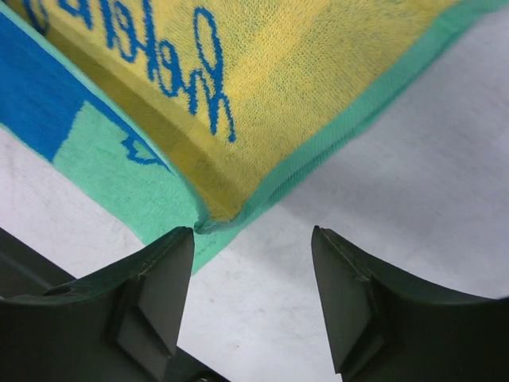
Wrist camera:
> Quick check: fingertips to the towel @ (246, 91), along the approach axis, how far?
5.4 centimeters
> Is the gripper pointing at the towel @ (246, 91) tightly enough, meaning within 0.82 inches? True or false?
false
